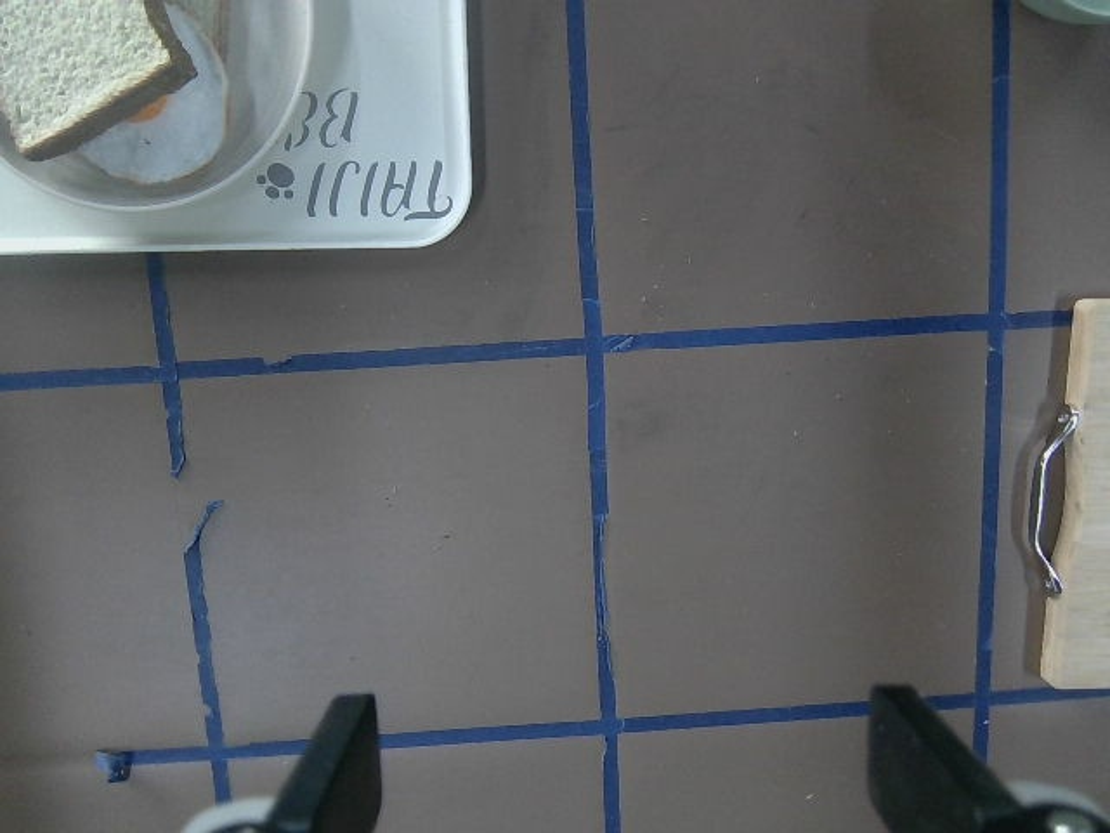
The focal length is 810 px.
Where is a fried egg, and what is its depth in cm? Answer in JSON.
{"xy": [170, 137], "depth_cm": 43.7}
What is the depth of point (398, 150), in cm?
44.4
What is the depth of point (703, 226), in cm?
45.7
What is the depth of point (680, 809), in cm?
51.5
